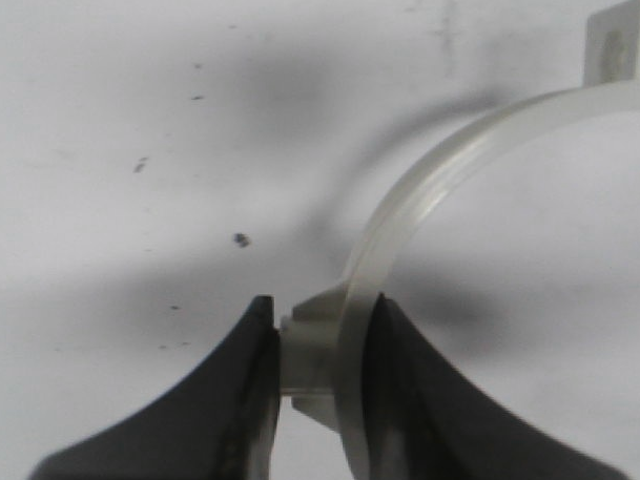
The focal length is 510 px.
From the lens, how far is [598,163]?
0.527ft

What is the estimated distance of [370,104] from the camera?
15.4 centimetres

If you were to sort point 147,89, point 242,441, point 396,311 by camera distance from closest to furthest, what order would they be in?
1. point 242,441
2. point 396,311
3. point 147,89

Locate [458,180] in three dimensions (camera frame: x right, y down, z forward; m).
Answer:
(0.030, -0.013, 0.111)

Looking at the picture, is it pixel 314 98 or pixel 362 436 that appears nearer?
pixel 362 436

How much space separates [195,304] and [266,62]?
78mm

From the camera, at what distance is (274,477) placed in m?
0.179

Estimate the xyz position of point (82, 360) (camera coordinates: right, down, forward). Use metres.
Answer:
(-0.076, 0.038, 0.168)

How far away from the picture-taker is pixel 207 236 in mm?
161

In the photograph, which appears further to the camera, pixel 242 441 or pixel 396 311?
pixel 396 311

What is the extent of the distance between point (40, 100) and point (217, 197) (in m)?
0.057

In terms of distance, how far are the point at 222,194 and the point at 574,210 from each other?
0.364ft

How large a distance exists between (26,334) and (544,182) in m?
0.169

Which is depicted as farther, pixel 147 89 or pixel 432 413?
pixel 147 89

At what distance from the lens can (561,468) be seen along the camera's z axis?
0.064m

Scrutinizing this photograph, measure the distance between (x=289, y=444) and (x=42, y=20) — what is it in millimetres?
150

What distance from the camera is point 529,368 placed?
0.574 feet

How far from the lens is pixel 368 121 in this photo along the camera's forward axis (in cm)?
15.5

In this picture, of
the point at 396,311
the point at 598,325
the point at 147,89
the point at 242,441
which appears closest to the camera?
the point at 242,441

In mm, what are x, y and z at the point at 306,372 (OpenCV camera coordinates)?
(-3, 30, 120)

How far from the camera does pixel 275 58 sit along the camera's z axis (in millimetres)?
150

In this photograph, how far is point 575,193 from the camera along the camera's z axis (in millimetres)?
162

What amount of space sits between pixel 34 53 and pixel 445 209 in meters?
0.130
